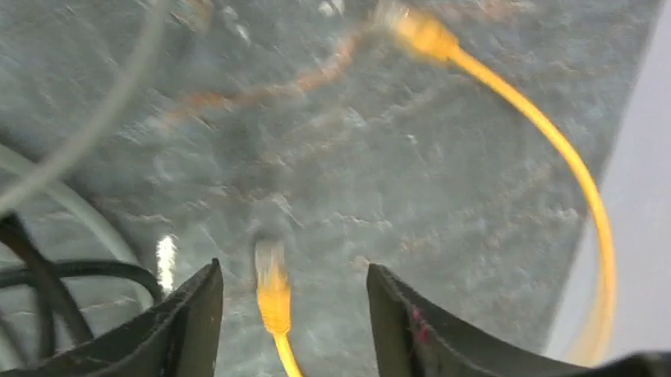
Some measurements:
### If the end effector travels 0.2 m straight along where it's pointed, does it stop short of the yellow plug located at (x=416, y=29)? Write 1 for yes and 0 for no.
0

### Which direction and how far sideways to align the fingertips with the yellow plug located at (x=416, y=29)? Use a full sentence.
To be in line with the yellow plug located at (x=416, y=29), the fingertips should slide 52 mm to the right.

